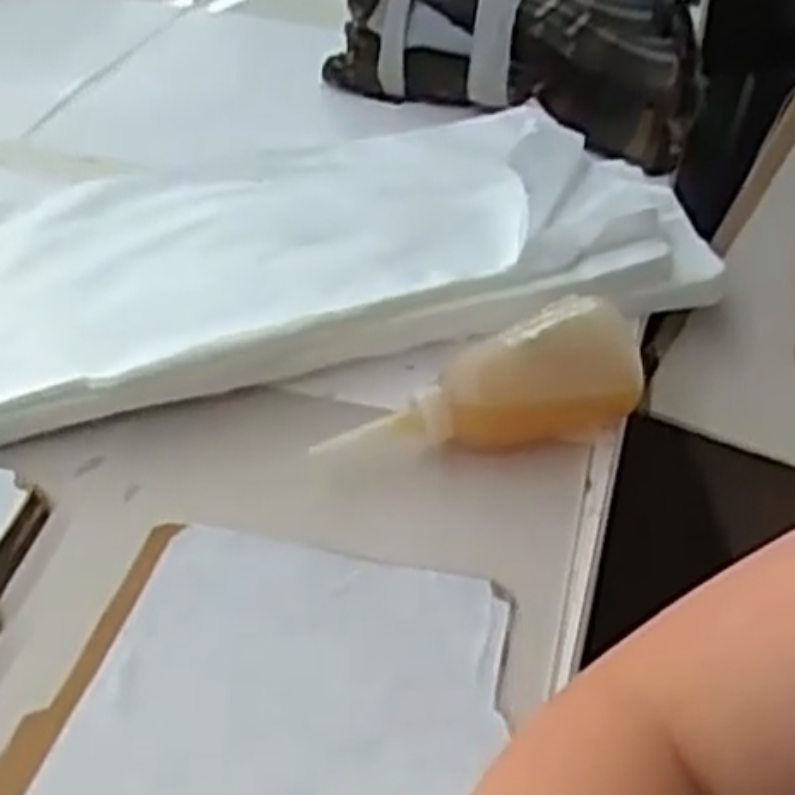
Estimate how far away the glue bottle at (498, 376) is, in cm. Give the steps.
Endpoints: (312, 453), (612, 304)
True span ~ 17.6 cm
Span in pixels = sqrt((612 - 312)**2 + (453 - 304)**2) = 335 px
Focal length ~ 1210 px
Distance = focal length * true span / span in pixels = 1210 * 17.6 / 335 = 63.6 cm
